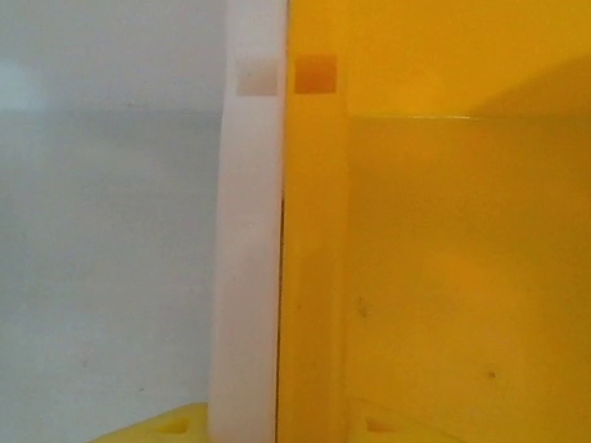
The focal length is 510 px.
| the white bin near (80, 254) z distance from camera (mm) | 157 |
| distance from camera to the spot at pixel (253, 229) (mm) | 76 |
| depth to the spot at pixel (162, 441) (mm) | 72 |
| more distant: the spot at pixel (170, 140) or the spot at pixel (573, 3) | spot at pixel (170, 140) |
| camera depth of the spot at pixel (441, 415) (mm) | 145 |
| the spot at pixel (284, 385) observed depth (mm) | 73 |
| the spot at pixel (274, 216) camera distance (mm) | 77 |
